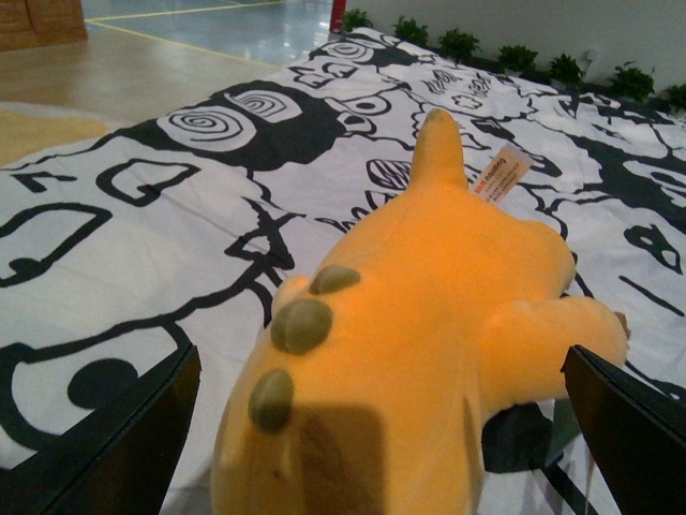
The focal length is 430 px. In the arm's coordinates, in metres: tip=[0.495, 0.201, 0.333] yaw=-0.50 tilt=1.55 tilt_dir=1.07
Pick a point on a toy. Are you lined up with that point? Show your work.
Toy: pixel (428, 312)
Going straight down, the gripper lands at: (349, 478)
Error right in the image ≈ 0.028 m
Error up in the image ≈ 0.055 m
Image right, in the arm's axes = (cos(yaw), sin(yaw)) = (cos(-0.50), sin(-0.50)) = (0.878, -0.479)
Image up, in the arm's axes = (-sin(yaw), cos(yaw)) = (0.479, 0.878)
Move = error right × image right + error up × image up = 0.028 × (0.878, -0.479) + 0.055 × (0.479, 0.878) = (0.051, 0.035) m
New position = tip + move = (0.495, 0.201) + (0.051, 0.035) = (0.546, 0.236) m
Distance to move = √(0.051² + 0.035²) = 0.062 m
Lined up (within 0.02 m)? 0.062 ≥ 0.02, so no
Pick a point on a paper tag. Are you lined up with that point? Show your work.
Paper tag: pixel (503, 172)
Going straight down, the gripper lands at: (349, 478)
Error right in the image ≈ 0.090 m
Error up in the image ≈ 0.177 m
Image right, in the arm's axes = (cos(yaw), sin(yaw)) = (cos(-0.50), sin(-0.50)) = (0.878, -0.479)
Image up, in the arm's axes = (-sin(yaw), cos(yaw)) = (0.479, 0.878)
Move = error right × image right + error up × image up = 0.090 × (0.878, -0.479) + 0.177 × (0.479, 0.878) = (0.164, 0.112) m
New position = tip + move = (0.495, 0.201) + (0.164, 0.112) = (0.659, 0.313) m
Distance to move = √(0.164² + 0.112²) = 0.199 m
Lined up (within 0.02 m)? 0.199 ≥ 0.02, so no
